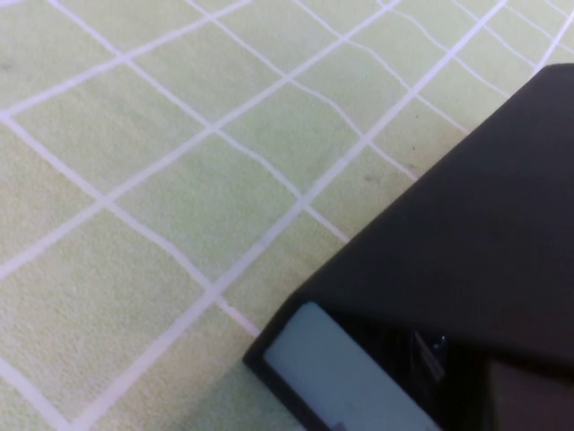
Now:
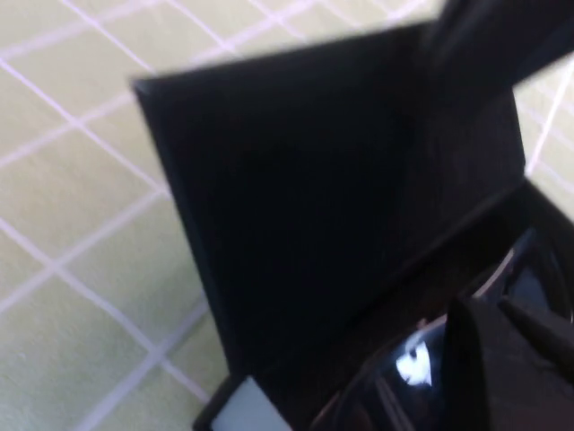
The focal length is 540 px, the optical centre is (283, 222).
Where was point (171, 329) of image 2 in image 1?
[228, 269]
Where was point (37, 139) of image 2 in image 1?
[84, 73]
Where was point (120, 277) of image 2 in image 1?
[173, 213]
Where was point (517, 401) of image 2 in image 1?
on the gripper
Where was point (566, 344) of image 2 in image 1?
on the gripper
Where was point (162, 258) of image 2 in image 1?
[216, 196]
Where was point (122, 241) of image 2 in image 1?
[174, 177]
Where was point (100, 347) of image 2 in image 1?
[155, 283]
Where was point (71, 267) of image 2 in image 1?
[122, 201]
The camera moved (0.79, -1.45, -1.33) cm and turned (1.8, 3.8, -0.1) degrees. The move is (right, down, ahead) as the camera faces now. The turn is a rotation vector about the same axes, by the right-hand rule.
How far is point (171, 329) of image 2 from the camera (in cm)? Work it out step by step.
Same point in image 1: (228, 269)
Lens distortion: small
Corrected for the turn = (228, 269) rotated by (-1.8, -3.8, 0.1) degrees = (191, 287)
Disparity in y = 287 − 329 = -42 px
Pixels from centre = 287 − 222 = 65 px
Depth = (focal length × move down − pixels from centre × move ahead) / disparity = (540 × (-1.45) − 65 × (-1.33)) / (-42) = (-783 − (-86.45)) / (-42) = -696.55 / (-42) = 16.6 cm
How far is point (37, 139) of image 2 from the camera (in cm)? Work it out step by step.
Same point in image 1: (84, 73)
Lens distortion: small
Corrected for the turn = (84, 73) rotated by (-1.8, -3.8, 0.1) degrees = (44, 87)
Disparity in y = 87 − 139 = -52 px
Pixels from centre = 87 − 222 = -135 px
Depth = (focal length × move down − pixels from centre × move ahead) / disparity = (540 × (-1.45) − (-135) × (-1.33)) / (-52) = (-783 − 179.55) / (-52) = -962.55 / (-52) = 18.5 cm
